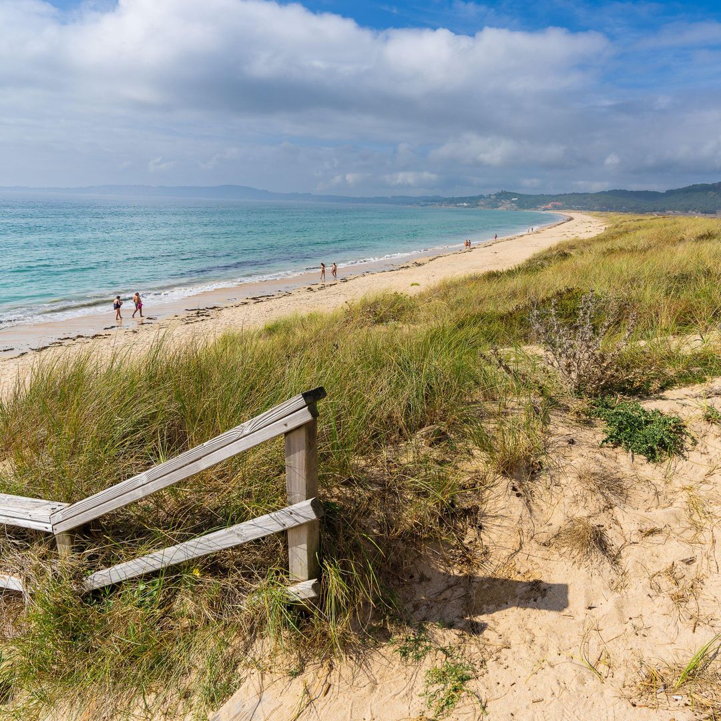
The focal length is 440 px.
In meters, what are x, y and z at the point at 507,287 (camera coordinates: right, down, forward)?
(3.52, -1.75, 10.52)

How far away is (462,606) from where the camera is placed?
295 cm

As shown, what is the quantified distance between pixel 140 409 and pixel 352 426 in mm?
1979

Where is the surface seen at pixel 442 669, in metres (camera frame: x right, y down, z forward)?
(0.49, 1.83, 2.61)

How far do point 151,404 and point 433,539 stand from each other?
2.84 m

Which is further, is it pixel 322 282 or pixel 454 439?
pixel 322 282

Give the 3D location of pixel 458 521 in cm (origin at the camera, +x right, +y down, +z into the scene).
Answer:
(75, 124, 338)

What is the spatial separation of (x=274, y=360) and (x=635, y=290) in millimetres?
6424

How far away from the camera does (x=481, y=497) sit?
3.51 metres

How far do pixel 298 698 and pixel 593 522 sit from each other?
231 cm

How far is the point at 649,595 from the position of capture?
2.78 m

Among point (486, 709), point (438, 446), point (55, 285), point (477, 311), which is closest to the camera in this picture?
point (486, 709)

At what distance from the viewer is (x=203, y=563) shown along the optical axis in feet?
9.73

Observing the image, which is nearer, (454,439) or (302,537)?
(302,537)

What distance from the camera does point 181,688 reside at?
260 centimetres

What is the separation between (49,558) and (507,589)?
3190 millimetres

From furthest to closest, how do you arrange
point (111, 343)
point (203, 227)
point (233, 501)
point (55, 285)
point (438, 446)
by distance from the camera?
point (203, 227), point (55, 285), point (111, 343), point (438, 446), point (233, 501)

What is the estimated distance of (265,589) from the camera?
277cm

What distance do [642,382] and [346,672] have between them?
157 inches

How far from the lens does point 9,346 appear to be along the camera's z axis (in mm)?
14469

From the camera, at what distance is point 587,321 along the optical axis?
16.0 ft

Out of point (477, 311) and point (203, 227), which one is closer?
point (477, 311)

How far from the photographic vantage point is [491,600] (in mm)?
2967
